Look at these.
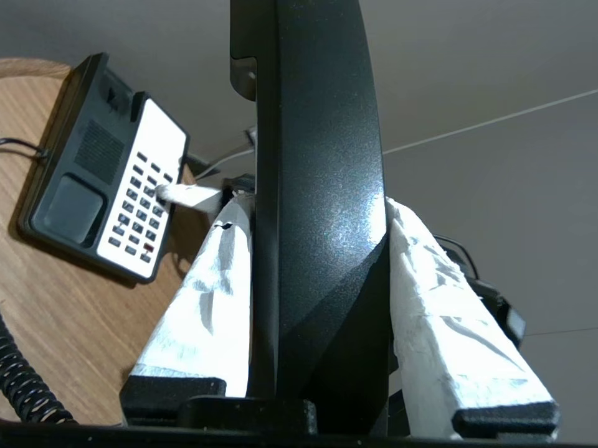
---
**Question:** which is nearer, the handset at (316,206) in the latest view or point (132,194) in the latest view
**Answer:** handset at (316,206) in the latest view

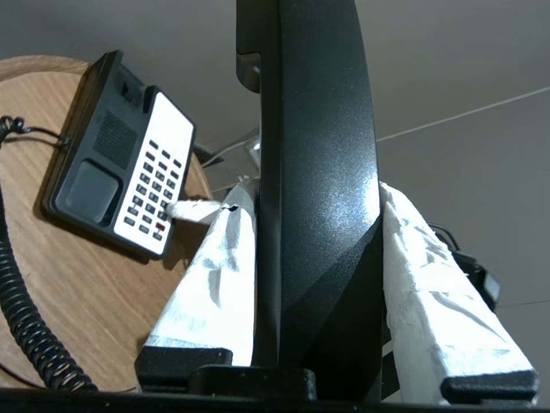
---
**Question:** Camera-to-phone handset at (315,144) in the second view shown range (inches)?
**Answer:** 4.2

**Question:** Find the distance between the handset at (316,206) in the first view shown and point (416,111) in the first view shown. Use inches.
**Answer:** 33.1

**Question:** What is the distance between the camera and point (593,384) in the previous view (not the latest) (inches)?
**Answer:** 30.1

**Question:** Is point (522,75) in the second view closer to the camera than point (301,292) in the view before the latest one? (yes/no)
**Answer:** No

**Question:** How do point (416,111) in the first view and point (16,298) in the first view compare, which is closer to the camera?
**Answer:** point (16,298) in the first view

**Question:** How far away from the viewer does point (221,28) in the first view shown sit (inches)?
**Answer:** 21.9

